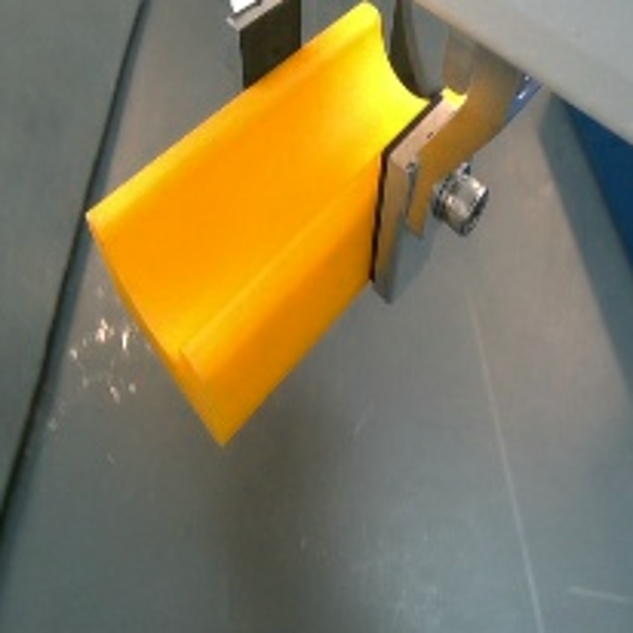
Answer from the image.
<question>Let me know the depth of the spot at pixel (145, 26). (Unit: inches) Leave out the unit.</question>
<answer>16.7</answer>
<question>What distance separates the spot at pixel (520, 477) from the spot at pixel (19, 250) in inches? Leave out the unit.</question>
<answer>11.4</answer>
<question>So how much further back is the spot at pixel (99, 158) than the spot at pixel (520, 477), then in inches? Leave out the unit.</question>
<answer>3.8</answer>
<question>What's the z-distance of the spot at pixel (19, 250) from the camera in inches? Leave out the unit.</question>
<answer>10.6</answer>
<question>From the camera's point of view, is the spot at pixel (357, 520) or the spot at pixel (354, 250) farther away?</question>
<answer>spot at pixel (357, 520)</answer>
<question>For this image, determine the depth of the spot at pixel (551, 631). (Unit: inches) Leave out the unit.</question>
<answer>8.6</answer>
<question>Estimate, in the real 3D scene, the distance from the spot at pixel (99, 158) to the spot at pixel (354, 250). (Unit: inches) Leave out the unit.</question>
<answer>11.0</answer>
